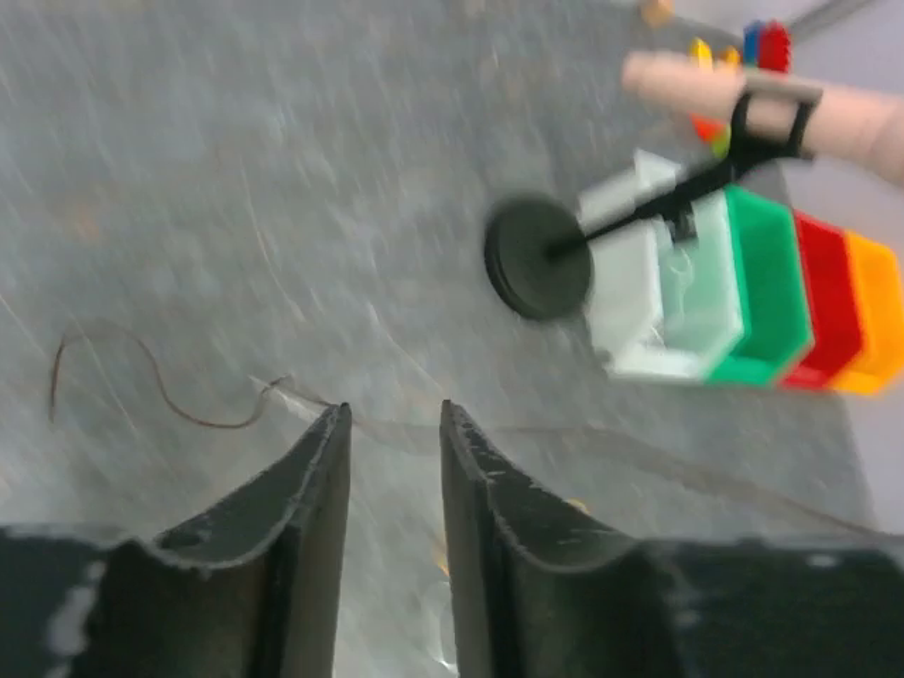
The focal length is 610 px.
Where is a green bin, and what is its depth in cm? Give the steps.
Position in the image: (777, 321)
Edge pixels: (757, 385), (775, 202)
Size in pixels = sqrt((775 - 757)**2 + (385 - 202)**2) = 184 px
Actual size ~ 18.6 cm
Distance = focal length * actual size / size in pixels = 610 * 18.6 / 184 = 61.7 cm
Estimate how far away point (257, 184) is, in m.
0.410
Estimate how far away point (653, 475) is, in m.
0.564
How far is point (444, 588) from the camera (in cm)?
42.8
